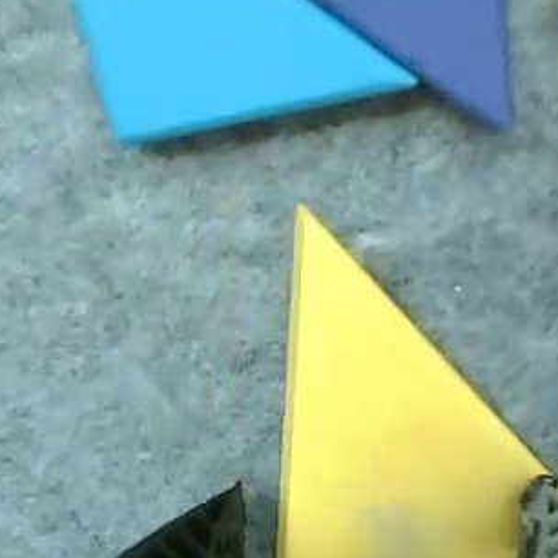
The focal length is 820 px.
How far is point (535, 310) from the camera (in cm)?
11.8
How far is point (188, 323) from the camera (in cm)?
11.9
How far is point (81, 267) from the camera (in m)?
0.115
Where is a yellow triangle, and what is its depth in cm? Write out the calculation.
Pixel: (405, 476)
Edges: (284, 487), (517, 500)
Size in the image = sqrt((517 - 284)^2 + (500 - 487)^2) = 233 px
Actual size: about 3.6 cm
Depth = focal length * actual size / size in the image = 820 * 3.6 / 233 = 12.7 cm
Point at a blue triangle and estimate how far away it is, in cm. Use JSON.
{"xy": [203, 44], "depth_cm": 9.8}
